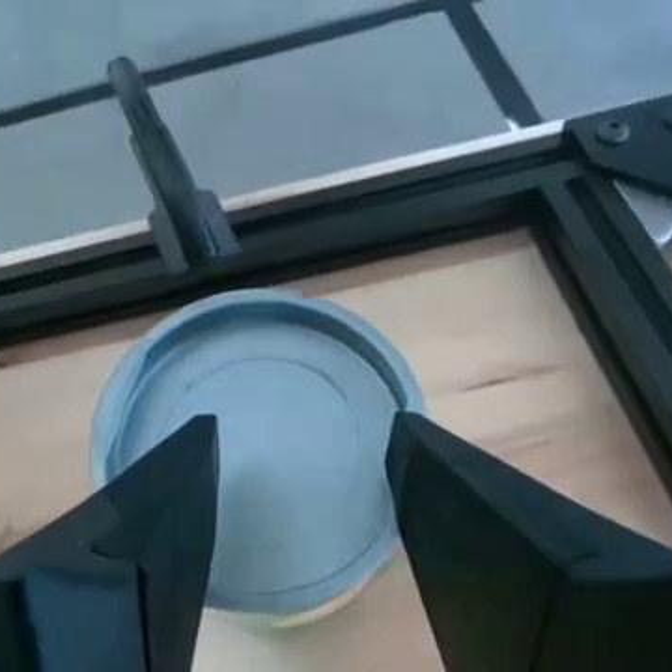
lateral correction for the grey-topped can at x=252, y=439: Left.
